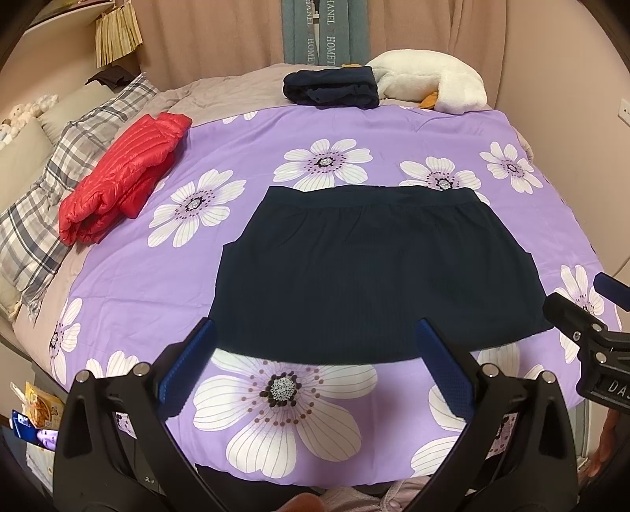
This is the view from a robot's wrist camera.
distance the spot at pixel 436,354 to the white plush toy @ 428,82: 88.6 cm
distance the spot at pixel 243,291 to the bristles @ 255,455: No bristles in view
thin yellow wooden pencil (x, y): Thin yellow wooden pencil not found
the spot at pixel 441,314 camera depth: 29.7 cm
